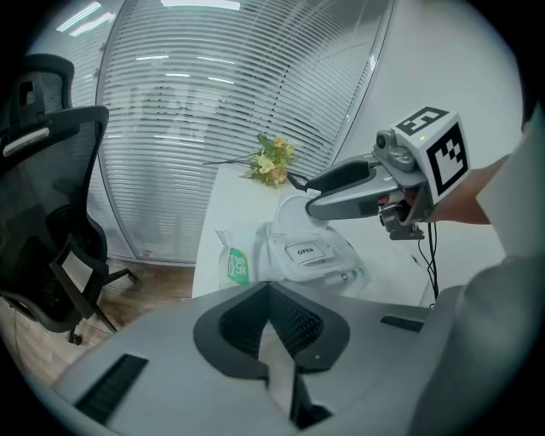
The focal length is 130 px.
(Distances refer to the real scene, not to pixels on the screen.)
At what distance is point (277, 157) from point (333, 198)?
10.93 inches

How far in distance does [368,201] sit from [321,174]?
9.8cm

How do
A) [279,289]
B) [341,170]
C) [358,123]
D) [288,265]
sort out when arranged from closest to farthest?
[279,289]
[288,265]
[341,170]
[358,123]

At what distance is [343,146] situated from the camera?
55.0 cm

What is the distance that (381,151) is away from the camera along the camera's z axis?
11.9cm

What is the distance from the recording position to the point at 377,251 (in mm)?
288

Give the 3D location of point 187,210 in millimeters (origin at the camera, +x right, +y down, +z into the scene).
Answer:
(-440, -40, 599)

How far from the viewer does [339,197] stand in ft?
0.38

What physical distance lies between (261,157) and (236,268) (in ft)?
1.04

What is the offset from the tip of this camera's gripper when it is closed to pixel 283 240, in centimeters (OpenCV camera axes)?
(0.4, -2.9, 3.2)

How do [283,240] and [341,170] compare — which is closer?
[283,240]

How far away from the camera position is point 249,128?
0.45 m

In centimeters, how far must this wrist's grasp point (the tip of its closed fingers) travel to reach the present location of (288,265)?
1.6

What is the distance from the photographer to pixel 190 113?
0.34 m

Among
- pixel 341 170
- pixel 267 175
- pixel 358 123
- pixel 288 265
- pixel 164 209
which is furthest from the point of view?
pixel 164 209

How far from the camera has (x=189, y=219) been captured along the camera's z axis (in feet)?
2.07

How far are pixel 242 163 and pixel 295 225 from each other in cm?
42.5

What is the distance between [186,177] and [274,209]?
472mm

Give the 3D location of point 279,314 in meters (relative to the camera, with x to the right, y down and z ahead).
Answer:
(0.006, 0.076, 0.087)

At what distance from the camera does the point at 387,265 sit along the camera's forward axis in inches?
9.76

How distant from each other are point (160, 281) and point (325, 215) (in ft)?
4.01

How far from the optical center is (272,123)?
453mm

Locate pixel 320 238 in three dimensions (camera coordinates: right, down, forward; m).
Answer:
(0.061, 0.026, 0.155)

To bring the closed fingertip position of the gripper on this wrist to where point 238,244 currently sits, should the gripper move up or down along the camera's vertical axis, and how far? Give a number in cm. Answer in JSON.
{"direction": "up", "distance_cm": 2.6}

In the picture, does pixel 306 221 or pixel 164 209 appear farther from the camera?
pixel 164 209

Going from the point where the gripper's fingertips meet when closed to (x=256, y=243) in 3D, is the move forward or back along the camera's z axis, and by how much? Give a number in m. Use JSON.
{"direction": "forward", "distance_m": 0.023}

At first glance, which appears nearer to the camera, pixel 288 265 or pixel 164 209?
pixel 288 265
